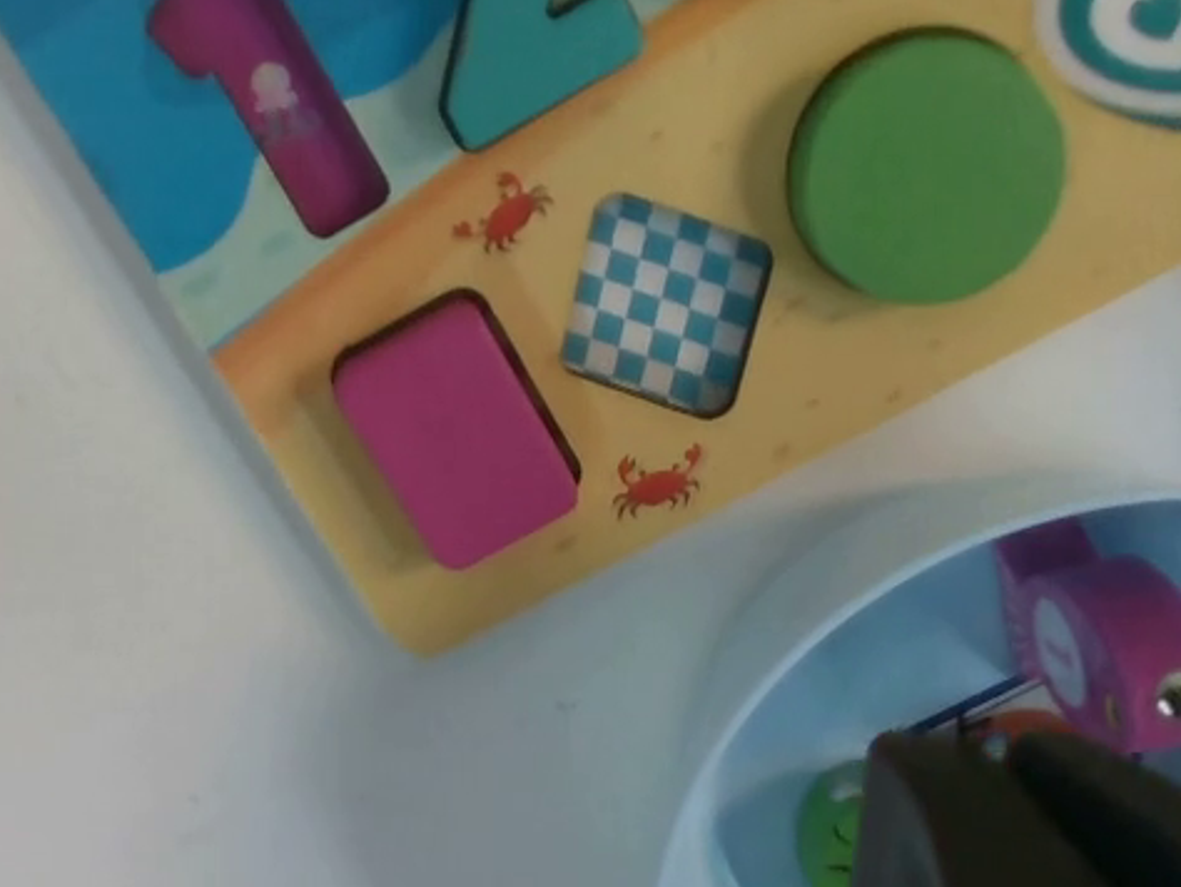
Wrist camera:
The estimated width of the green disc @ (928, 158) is 0.034m.
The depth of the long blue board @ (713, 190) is 0.198m.
